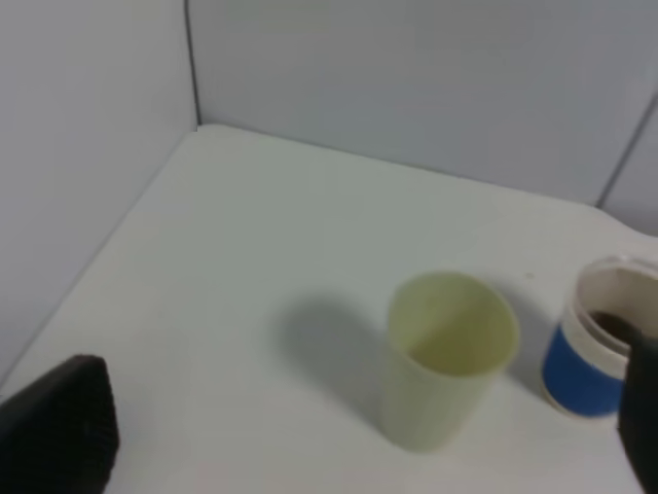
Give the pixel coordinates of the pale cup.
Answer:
[444,355]

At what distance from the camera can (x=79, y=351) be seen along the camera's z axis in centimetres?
41.7

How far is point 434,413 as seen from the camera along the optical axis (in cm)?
34.3

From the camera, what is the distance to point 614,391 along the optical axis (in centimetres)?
36.8
